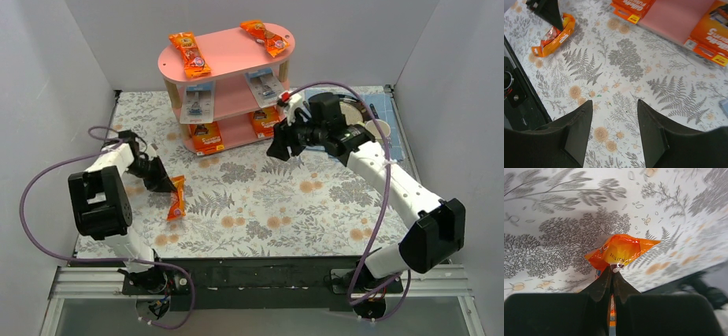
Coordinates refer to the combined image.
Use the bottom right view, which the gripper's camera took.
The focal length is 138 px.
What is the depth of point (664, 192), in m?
0.162
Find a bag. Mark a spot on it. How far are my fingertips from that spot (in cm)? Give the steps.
Where the fingertips would meet: pixel (612, 269), depth ≈ 14.9 cm
Bag: pixel (621, 250), depth ≈ 11.4 cm
Forward = object depth − fingertip depth = 11.4 − 14.9 = -3.5 cm
Right of the fingertips ≈ 0.8 cm
Down from the fingertips ≈ -2.0 cm
Total distance = √(forward² + right² + down²) = √((-3.5)² + 0.8² + (-2.0)²) = 4.1 cm
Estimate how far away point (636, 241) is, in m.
0.116
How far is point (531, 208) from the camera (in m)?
0.107
